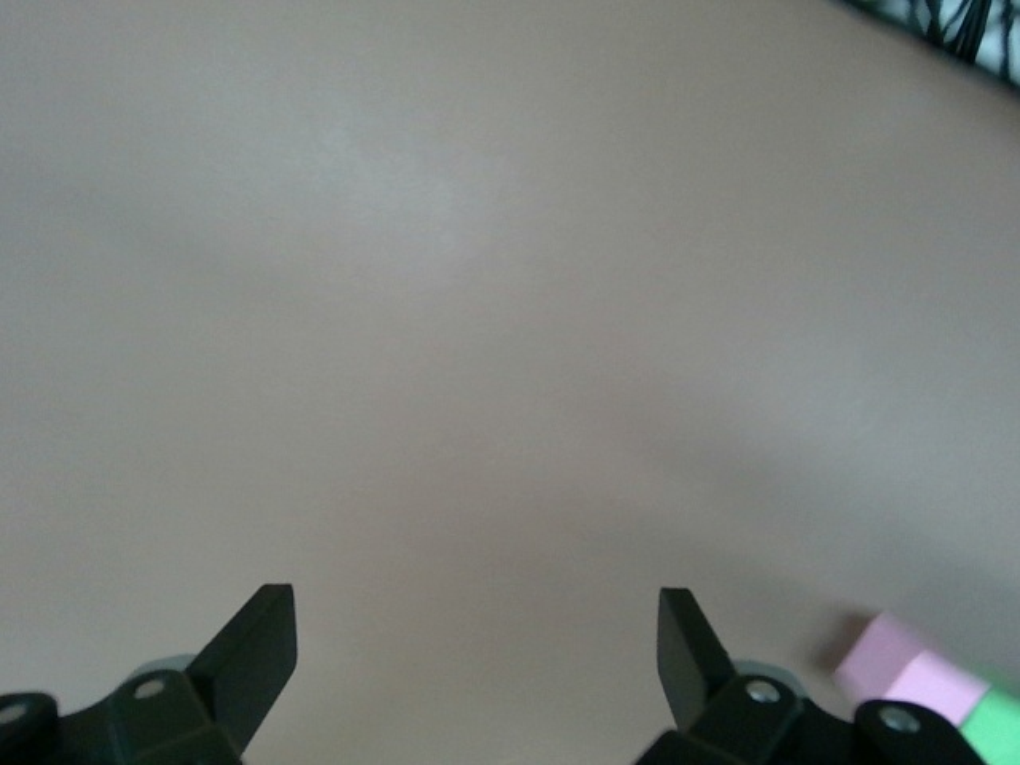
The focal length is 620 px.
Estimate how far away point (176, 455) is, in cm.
55.0
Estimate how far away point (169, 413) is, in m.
0.55
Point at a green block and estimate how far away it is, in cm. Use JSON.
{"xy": [990, 729], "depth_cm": 47.1}
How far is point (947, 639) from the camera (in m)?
0.53
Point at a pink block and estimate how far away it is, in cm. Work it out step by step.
Location: (933, 684)
Opposite edges: (902, 671), (970, 710)
Span in the image = √((970 - 902)² + (710 - 671)²) = 78 px
Actual span ≈ 5.7 cm
Depth = focal length · actual span / span in the image = 620 · 5.7 / 78 = 45.3 cm
